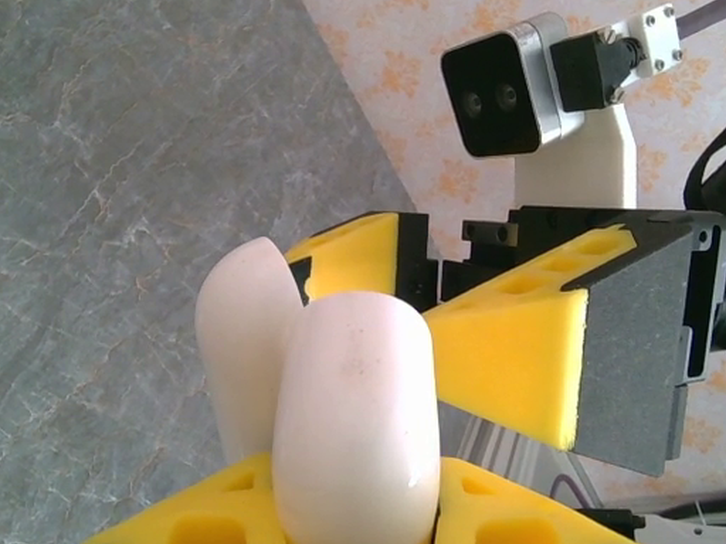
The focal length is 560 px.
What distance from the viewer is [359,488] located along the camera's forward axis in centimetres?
6.0

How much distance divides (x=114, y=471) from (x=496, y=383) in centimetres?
23.8

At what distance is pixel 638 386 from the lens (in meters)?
0.127

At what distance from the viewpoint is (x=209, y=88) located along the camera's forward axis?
43.4 cm

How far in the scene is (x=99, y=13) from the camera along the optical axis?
14.66 inches

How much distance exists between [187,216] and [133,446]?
15.6cm

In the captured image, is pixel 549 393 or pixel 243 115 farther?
pixel 243 115

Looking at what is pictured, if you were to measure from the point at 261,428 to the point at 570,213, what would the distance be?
13.4 cm

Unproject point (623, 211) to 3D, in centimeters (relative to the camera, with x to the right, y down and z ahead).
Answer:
(7.7, -1.8, 16.7)

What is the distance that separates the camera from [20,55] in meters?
0.316

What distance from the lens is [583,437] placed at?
0.394 feet

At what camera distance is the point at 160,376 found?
0.320 m

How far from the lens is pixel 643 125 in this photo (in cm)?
57.8

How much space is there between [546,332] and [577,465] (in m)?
0.753

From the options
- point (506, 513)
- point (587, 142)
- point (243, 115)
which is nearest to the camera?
point (506, 513)

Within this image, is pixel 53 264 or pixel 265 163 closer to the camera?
pixel 53 264

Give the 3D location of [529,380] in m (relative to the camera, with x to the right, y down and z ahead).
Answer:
(0.035, 0.023, 0.118)

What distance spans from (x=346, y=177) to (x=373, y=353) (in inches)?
19.54

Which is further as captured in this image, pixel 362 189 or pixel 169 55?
pixel 362 189

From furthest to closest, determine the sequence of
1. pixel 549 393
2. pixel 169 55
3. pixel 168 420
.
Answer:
pixel 169 55, pixel 168 420, pixel 549 393

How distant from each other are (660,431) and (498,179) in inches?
21.92

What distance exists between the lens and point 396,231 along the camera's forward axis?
232 millimetres

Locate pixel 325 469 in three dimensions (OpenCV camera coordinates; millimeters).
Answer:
(-4, 22, 60)
